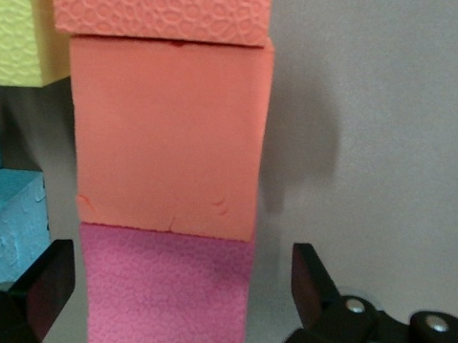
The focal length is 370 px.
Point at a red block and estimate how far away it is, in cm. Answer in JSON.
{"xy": [171, 289], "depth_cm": 12.7}
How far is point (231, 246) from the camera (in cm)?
11.7
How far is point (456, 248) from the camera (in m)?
0.17
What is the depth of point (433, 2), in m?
0.14
